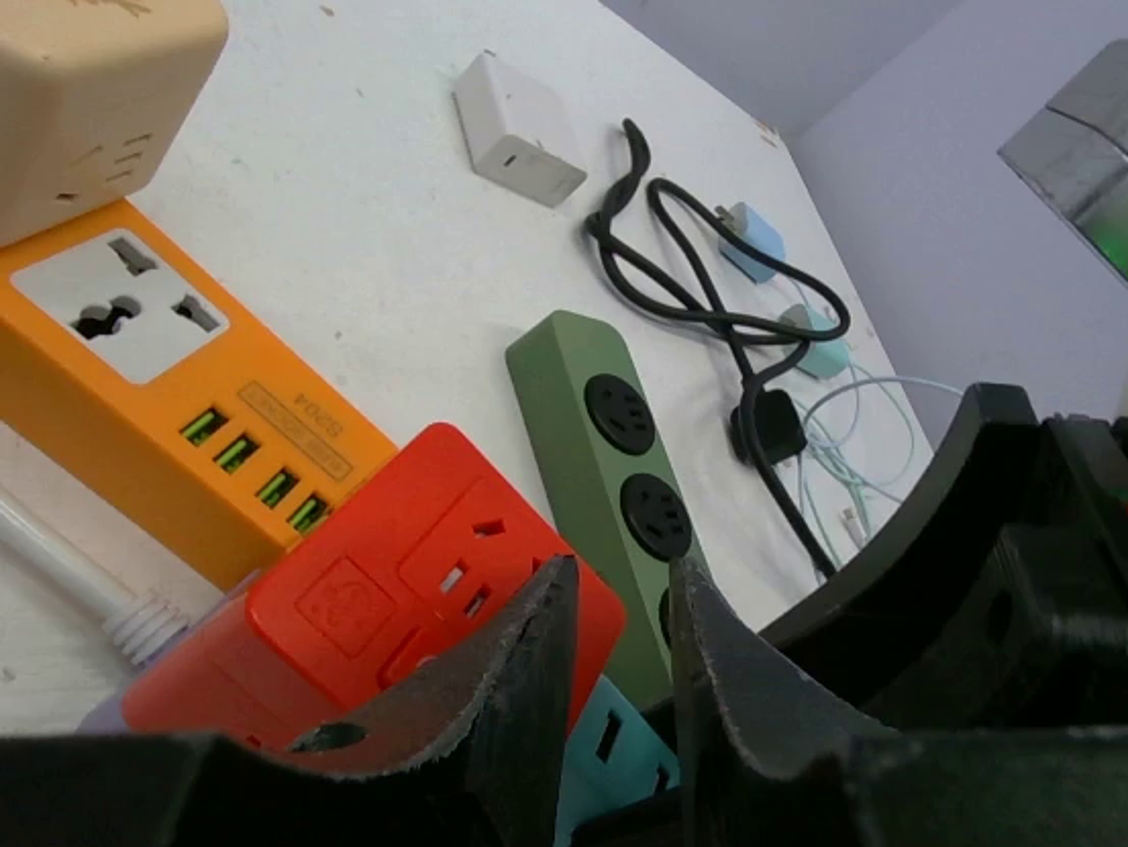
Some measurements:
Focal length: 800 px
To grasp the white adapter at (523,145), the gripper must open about 7.3 centimetres.
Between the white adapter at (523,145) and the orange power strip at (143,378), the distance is 23.6 centimetres.
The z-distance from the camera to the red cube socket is 14.3 centimetres.
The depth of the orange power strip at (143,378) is 18.0 centimetres.
